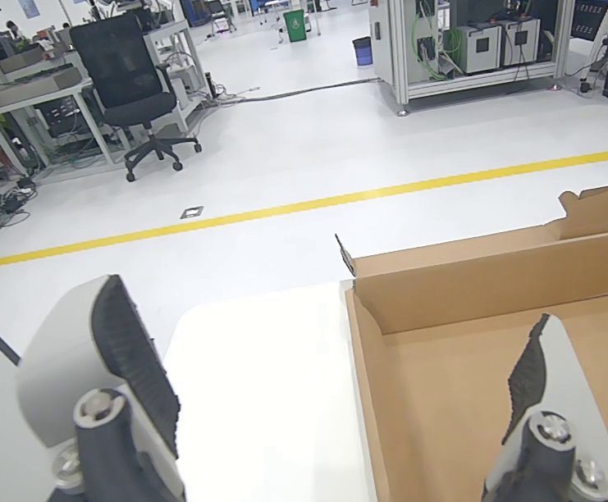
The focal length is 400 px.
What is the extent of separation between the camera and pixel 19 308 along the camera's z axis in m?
2.024

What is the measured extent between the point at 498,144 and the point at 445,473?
8.181 ft

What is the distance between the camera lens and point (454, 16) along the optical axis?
3.118 metres

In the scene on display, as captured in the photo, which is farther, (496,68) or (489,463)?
(496,68)

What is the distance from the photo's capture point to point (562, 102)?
268.9 cm

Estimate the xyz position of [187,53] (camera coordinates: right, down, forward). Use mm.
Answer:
(-1210, -2046, 4328)

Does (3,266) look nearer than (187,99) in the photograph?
Yes

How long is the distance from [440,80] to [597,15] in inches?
47.83

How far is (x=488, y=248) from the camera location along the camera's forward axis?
39.6 cm

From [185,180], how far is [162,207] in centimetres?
34.3

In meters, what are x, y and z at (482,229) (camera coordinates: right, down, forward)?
(0.798, -0.100, 1.729)

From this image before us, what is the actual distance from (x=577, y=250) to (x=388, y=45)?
301.1cm

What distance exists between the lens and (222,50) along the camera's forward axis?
230.89 inches

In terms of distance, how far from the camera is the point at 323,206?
2.183m

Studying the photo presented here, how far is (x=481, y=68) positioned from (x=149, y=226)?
8.620 ft

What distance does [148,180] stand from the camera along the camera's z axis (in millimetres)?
3029

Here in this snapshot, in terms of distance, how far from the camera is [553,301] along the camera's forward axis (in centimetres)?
37.6

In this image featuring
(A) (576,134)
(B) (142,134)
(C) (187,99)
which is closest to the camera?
(A) (576,134)

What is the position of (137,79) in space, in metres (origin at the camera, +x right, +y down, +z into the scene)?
(-1.215, -1.245, 3.034)

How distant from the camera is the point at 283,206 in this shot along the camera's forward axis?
2292mm

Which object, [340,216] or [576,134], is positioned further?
[576,134]

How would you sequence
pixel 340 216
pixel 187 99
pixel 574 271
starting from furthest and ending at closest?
pixel 187 99
pixel 340 216
pixel 574 271

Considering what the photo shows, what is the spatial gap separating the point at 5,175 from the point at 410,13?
3.718m
